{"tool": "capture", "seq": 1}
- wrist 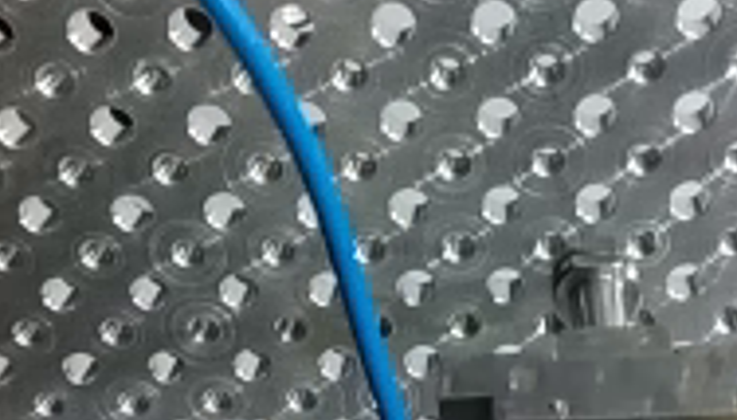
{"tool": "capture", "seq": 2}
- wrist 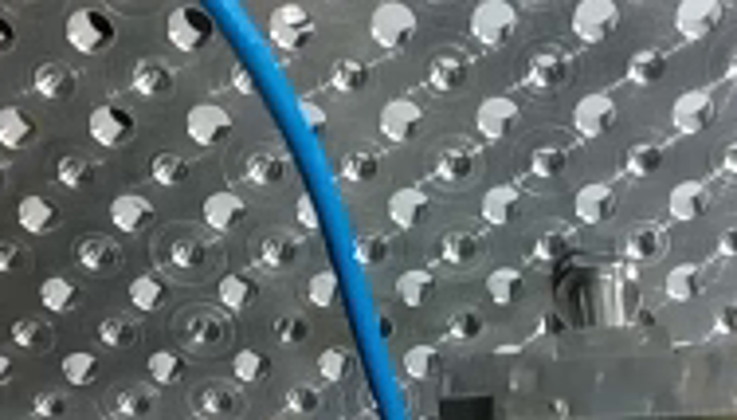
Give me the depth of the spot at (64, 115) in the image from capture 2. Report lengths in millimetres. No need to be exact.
256
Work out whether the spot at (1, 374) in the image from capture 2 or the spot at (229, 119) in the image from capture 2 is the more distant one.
spot at (1, 374) in the image from capture 2
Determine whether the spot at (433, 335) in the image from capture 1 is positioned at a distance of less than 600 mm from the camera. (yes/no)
Yes
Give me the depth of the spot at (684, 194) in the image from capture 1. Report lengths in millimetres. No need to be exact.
244
